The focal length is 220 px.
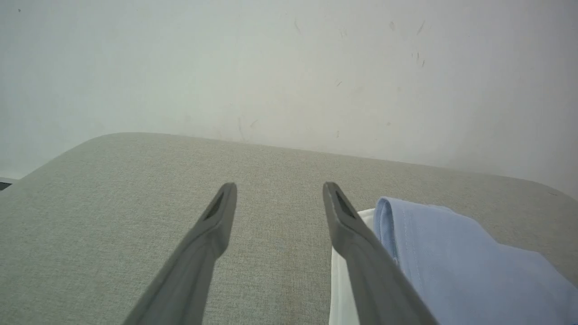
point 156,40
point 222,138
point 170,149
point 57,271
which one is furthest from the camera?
point 222,138

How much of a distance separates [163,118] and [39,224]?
1.426 feet

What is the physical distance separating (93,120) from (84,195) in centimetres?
49.3

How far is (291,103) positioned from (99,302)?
506 mm

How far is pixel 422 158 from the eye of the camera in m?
0.643

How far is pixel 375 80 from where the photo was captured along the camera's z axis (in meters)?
0.536

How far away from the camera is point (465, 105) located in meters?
0.559

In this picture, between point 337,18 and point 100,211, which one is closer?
point 100,211

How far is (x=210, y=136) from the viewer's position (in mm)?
637

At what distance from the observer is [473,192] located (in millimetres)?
345

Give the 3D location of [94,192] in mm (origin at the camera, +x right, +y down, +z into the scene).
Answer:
(-248, 46, 277)

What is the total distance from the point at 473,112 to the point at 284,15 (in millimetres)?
538

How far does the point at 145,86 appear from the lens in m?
0.568

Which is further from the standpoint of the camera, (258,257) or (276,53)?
(276,53)

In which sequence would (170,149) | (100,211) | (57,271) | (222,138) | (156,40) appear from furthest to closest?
(222,138), (156,40), (170,149), (100,211), (57,271)

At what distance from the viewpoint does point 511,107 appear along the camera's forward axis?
556mm

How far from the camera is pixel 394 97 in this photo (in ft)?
1.826

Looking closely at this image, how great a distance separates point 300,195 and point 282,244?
0.088 metres

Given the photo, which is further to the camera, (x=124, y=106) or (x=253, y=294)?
(x=124, y=106)

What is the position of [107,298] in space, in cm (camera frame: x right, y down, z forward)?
(-14.7, 11.6, 17.3)

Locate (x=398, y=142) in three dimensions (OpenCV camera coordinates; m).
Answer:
(0.311, -0.038, 0.622)

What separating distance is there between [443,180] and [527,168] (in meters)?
0.547

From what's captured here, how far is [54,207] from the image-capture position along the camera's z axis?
9.74 inches
